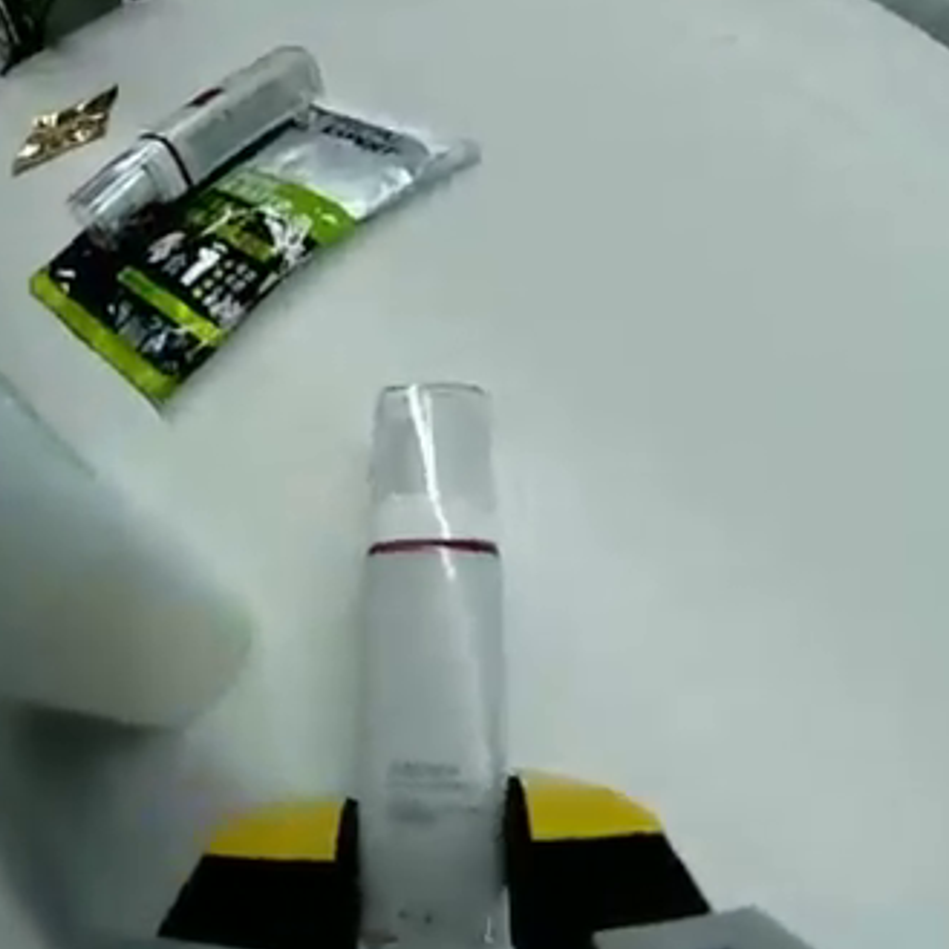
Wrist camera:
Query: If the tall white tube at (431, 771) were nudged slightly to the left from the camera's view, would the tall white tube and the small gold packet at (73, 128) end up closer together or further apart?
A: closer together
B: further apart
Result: A
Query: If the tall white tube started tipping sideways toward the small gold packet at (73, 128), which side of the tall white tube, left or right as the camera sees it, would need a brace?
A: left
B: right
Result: A
